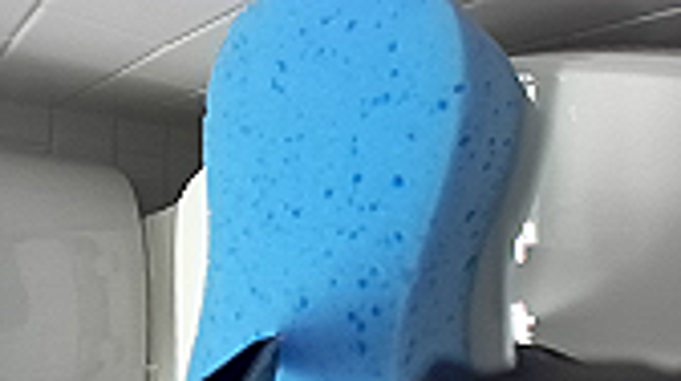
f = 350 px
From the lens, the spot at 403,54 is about 9.2 centimeters away.
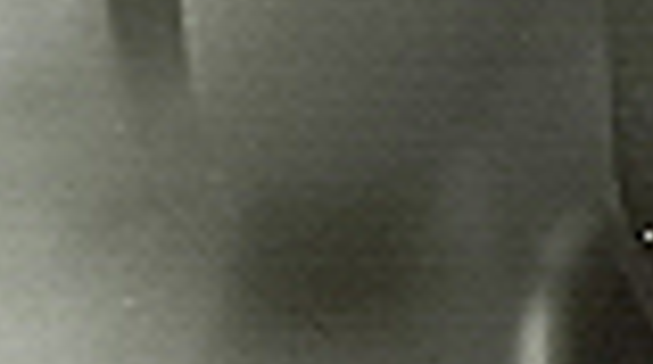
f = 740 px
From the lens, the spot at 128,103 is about 19.0 centimeters away.
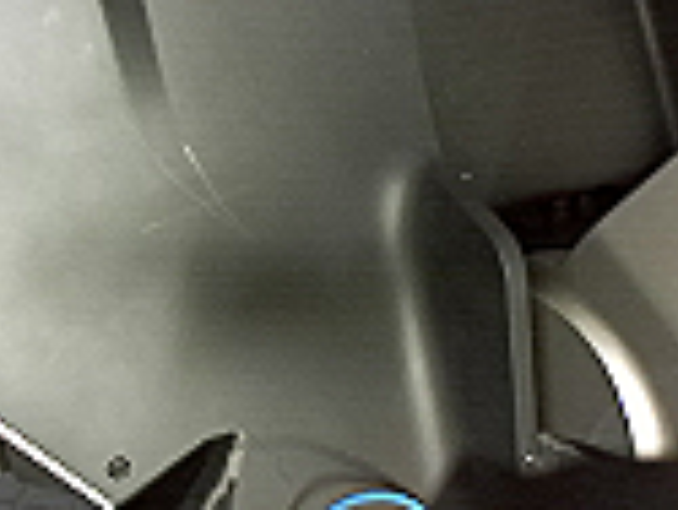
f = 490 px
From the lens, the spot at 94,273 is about 19.2 centimeters away.
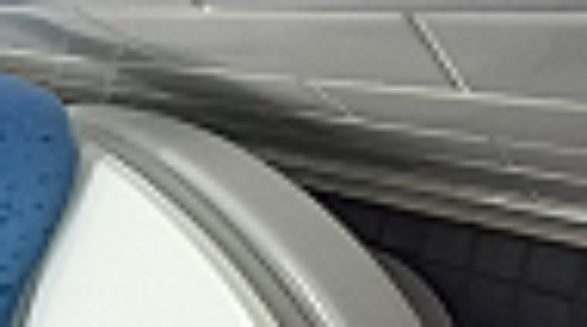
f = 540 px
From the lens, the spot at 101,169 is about 24.5 centimeters away.
